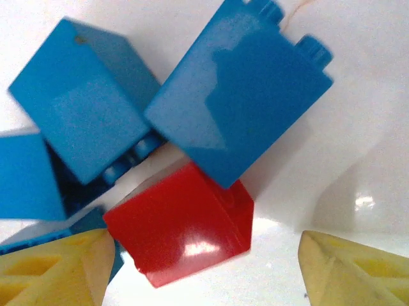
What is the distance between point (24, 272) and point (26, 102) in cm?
5.0

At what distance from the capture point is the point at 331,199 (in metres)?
0.095

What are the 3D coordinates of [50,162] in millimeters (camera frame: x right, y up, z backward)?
(-50, -3, -81)

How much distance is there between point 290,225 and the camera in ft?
0.332

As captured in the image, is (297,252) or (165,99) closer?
(165,99)

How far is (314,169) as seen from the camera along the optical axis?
0.305 ft

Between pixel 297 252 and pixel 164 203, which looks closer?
pixel 164 203

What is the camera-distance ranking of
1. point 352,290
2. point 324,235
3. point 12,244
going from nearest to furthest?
1. point 352,290
2. point 324,235
3. point 12,244

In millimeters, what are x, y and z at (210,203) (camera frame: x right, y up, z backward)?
(2, -14, -72)

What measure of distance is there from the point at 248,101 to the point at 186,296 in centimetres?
10.6

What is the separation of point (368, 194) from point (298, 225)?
0.028m

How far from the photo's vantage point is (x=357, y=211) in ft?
0.307

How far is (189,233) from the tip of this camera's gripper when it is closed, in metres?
0.021

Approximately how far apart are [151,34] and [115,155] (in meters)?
0.049

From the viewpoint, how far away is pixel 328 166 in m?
0.092

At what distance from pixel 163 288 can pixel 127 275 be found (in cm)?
2.0

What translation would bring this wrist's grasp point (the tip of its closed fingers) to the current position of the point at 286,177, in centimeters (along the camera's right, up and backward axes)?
(3.0, 2.4, -0.2)

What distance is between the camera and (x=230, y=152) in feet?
0.220

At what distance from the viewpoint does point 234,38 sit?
0.193 feet

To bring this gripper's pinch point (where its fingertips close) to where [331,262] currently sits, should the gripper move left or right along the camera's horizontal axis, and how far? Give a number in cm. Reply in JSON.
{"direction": "right", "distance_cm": 3.6}

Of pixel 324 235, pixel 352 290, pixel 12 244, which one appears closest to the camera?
pixel 352 290

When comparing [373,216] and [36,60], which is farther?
[373,216]

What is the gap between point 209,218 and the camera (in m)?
0.073

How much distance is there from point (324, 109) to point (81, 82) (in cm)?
7.8

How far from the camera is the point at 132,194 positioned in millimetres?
87

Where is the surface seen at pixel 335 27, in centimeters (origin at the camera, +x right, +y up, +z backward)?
(4.2, 4.0, -7.9)

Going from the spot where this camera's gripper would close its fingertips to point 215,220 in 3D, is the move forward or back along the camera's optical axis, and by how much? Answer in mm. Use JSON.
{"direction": "back", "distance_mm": 21}
